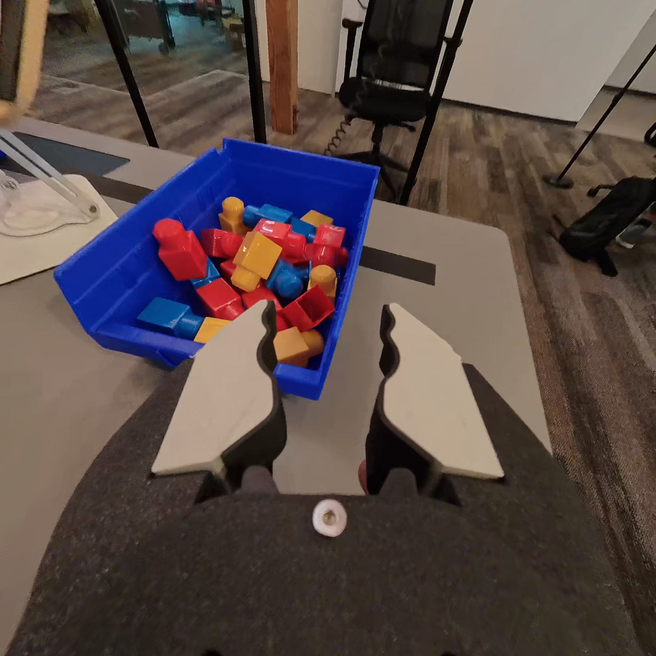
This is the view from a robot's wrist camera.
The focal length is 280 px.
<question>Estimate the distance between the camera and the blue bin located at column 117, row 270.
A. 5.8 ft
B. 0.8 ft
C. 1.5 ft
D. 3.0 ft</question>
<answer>B</answer>
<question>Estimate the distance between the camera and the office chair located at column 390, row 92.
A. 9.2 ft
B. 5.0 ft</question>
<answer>B</answer>
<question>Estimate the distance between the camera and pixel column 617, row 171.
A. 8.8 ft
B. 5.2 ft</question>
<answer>A</answer>
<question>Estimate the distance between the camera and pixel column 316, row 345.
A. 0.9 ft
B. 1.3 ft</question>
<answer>A</answer>
